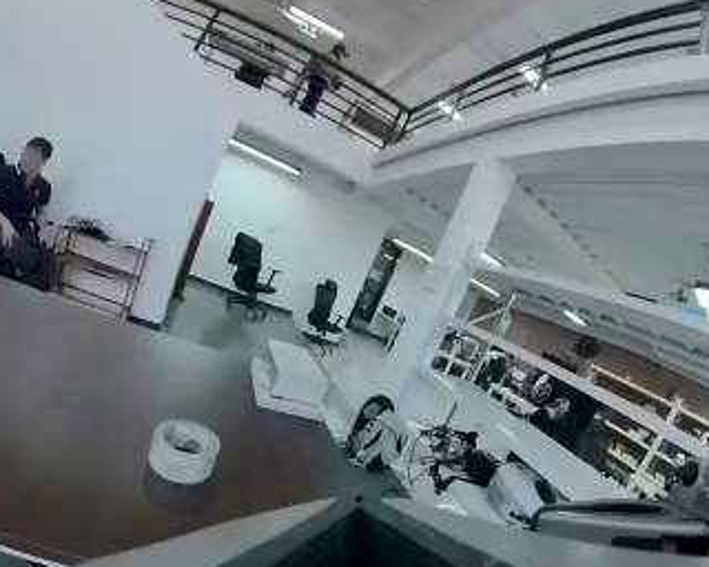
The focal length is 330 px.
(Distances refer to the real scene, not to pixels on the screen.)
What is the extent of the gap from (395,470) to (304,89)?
16.645 feet

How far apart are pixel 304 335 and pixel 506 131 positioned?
14.154ft

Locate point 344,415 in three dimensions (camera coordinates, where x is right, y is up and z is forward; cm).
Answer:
(-9.9, -131.9, 317.0)

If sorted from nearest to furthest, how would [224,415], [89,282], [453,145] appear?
[224,415], [89,282], [453,145]

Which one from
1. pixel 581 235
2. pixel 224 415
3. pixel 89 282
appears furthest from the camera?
pixel 581 235

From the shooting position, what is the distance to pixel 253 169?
5398mm

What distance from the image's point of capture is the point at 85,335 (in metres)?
0.736

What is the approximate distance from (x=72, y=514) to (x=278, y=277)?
566.2 centimetres

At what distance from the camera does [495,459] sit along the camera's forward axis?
1944 mm

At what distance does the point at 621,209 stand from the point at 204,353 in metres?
3.429

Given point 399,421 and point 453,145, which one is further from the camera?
point 453,145

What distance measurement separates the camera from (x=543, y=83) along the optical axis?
2.809 metres

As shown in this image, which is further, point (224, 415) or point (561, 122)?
point (561, 122)

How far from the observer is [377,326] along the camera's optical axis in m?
6.546

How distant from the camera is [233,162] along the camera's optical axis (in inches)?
207.21

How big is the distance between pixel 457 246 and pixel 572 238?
227.4 cm

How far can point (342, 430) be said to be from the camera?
8.934 feet

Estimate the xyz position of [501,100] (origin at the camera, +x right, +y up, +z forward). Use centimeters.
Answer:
(168.8, 216.8, 359.1)

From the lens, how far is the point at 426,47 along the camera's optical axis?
204.81 inches

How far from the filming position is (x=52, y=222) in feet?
7.299

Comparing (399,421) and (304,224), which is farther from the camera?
(304,224)

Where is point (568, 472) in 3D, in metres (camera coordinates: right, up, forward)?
(1.305, -1.095, 1.608)

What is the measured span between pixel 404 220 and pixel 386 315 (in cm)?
187.6
